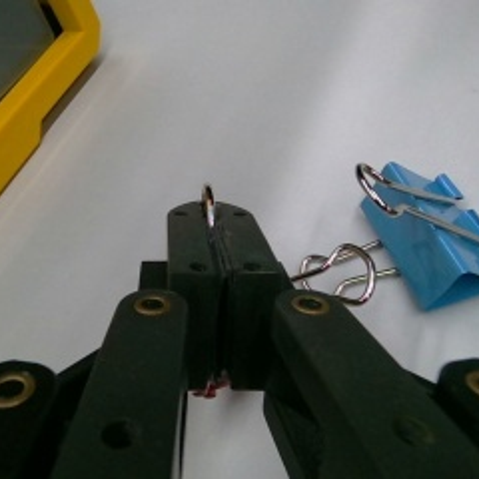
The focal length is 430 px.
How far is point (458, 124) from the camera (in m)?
0.159
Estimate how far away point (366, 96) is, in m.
0.180
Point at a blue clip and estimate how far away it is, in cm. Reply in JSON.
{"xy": [456, 266], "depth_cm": 11.0}
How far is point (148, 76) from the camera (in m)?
0.236
